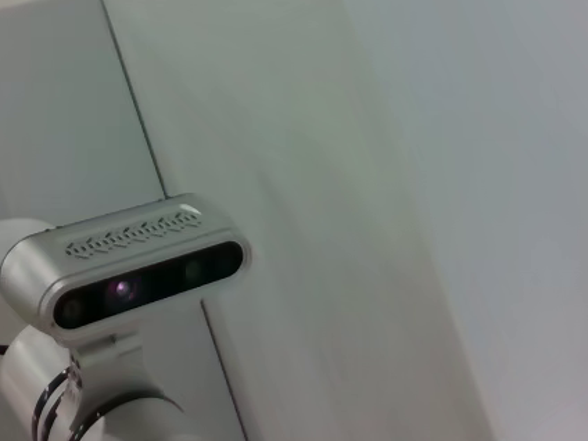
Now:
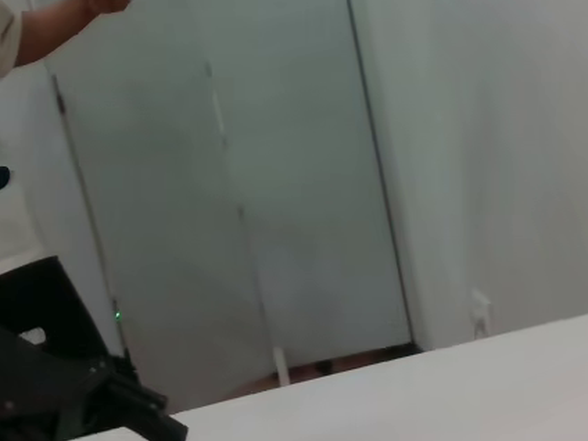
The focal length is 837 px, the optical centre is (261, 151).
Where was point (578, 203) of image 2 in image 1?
[426, 380]
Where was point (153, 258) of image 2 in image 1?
out of view
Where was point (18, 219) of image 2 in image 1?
out of view
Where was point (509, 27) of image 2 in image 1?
[333, 232]
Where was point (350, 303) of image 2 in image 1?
out of view
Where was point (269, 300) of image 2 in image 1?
out of view
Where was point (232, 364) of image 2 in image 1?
out of view
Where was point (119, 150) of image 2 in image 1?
out of view
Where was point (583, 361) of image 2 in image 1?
out of view
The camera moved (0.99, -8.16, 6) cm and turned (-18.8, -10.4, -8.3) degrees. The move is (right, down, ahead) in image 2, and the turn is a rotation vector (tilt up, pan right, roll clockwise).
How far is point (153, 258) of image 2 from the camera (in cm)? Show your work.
In image 1: out of view, so can't triangulate
Depth ≈ 209.8 cm
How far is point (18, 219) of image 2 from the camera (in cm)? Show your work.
In image 1: out of view, so can't triangulate
Depth ≈ 145.3 cm
